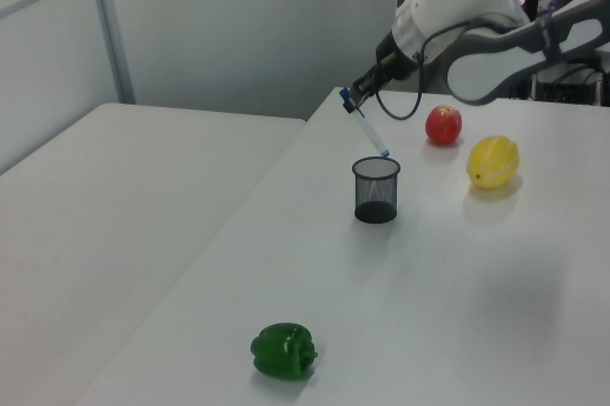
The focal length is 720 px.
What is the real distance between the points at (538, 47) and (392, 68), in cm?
26.7
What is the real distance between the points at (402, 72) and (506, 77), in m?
0.216
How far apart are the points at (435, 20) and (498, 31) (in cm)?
10.2
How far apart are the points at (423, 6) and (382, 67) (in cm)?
12.4
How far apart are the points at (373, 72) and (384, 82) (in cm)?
3.1
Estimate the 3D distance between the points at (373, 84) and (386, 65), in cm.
4.2
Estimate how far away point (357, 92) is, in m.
1.202
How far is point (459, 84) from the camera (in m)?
1.011
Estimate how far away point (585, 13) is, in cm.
90.5
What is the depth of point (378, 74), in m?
1.175
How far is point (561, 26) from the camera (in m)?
0.923
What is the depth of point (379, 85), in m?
1.206
